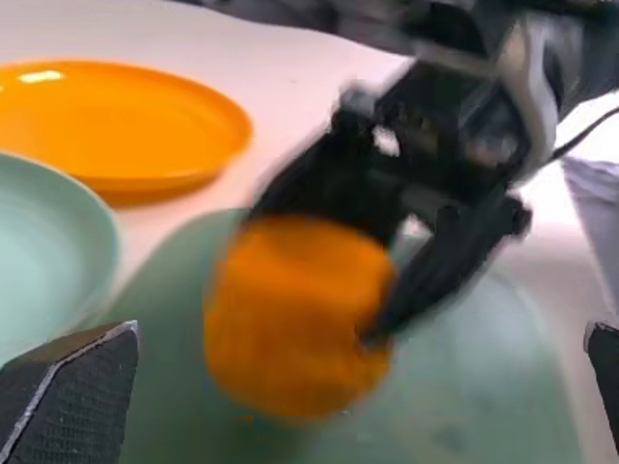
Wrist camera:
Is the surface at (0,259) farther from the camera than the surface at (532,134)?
yes
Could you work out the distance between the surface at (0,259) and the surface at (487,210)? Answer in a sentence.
The direct distance between the surface at (0,259) and the surface at (487,210) works out to 221 mm.
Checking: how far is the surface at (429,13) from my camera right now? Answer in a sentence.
The surface at (429,13) lies at roughly 198 mm from the camera.
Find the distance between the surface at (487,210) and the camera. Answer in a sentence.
The surface at (487,210) has a depth from the camera of 206 mm.
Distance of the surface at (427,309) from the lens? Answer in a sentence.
The estimated depth of the surface at (427,309) from the camera is 196 mm.
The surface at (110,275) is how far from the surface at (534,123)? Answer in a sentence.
From the surface at (534,123) to the surface at (110,275) it is 183 mm.
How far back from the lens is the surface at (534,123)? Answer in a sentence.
From the lens, the surface at (534,123) is about 225 mm away.
